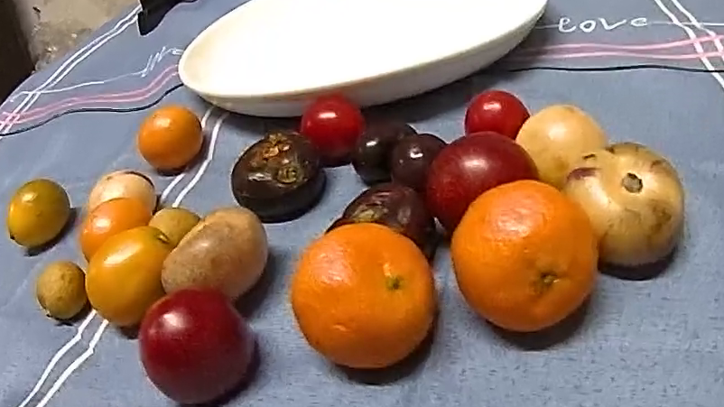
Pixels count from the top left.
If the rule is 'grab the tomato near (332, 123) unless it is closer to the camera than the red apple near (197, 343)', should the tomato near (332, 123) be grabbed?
yes

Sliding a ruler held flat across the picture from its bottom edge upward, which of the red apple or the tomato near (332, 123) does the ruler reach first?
the red apple

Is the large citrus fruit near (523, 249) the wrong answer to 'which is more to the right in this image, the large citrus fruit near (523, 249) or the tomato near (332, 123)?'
no

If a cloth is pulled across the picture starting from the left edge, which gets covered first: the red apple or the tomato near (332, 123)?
the red apple

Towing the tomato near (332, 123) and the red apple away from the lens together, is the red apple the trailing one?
yes

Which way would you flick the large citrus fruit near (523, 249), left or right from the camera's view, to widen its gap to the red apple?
right

